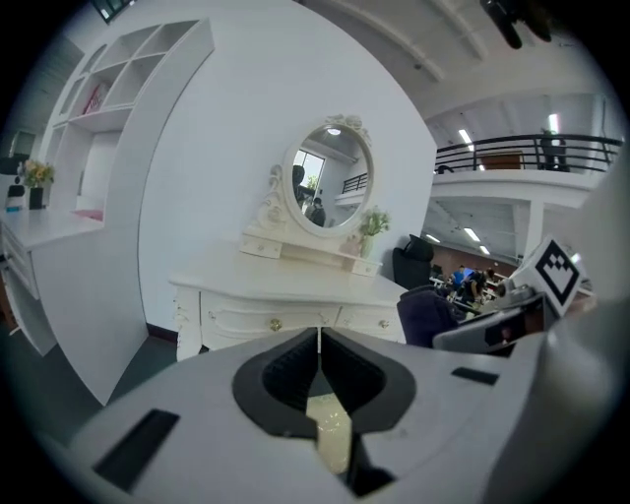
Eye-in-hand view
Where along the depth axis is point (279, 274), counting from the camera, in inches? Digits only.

18.9

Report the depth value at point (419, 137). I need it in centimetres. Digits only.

91.1

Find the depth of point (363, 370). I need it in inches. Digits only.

2.5

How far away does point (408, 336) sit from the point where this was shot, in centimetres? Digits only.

15.2

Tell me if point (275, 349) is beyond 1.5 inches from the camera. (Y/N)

Y

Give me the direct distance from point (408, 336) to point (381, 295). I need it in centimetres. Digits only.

42.1

